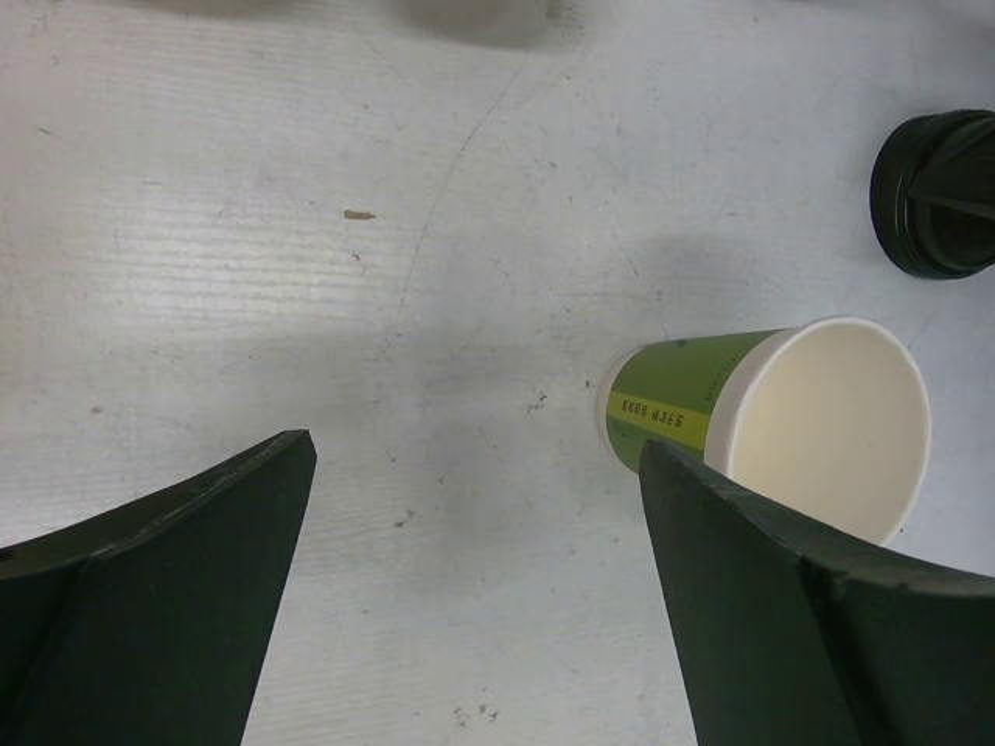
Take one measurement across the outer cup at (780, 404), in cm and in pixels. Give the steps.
Actual size ~ 12.2 cm
Edge pixels: (624, 357), (929, 449)
Size in pixels = sqrt((929 - 624)**2 + (449 - 357)**2) = 319 px
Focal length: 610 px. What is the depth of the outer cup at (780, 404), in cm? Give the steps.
Depth = focal length * actual size / size in pixels = 610 * 12.2 / 319 = 23.3 cm
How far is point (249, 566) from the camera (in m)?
0.11
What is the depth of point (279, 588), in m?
0.13
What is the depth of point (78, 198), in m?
0.22
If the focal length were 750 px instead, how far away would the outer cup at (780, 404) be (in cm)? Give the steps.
Depth = focal length * actual size / size in pixels = 750 * 12.2 / 319 = 28.7 cm
